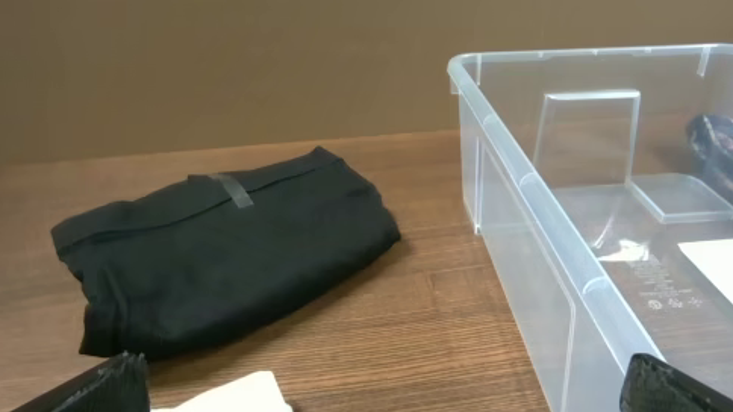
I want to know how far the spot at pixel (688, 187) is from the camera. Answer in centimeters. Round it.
47
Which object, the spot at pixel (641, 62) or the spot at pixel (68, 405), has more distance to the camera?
spot at pixel (641, 62)
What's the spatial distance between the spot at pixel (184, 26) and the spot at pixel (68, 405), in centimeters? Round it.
54
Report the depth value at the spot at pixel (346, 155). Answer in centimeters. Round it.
58
